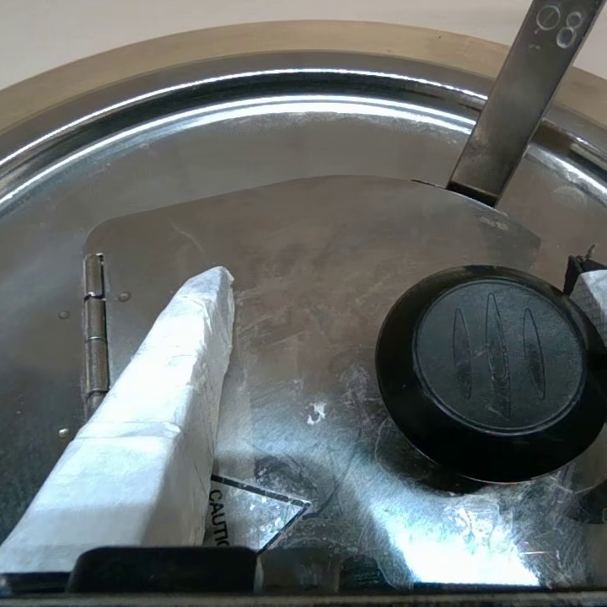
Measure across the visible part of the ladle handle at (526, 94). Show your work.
Physical span ≈ 1.5 cm
Endpoints: (496, 78), (548, 106)
Span in the image = √((548 − 496)² + (106 − 78)²) = 59 px
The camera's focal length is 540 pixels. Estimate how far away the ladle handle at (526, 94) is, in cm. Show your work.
Depth = focal length × physical span ÷ span in the image = 540 × 1.5 ÷ 59 = 13.7 cm
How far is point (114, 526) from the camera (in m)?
0.064
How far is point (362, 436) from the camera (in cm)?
11.4
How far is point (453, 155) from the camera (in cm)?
16.4
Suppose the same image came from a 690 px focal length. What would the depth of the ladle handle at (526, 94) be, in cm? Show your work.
Depth = focal length × physical span ÷ span in the image = 690 × 1.5 ÷ 59 = 17.5 cm
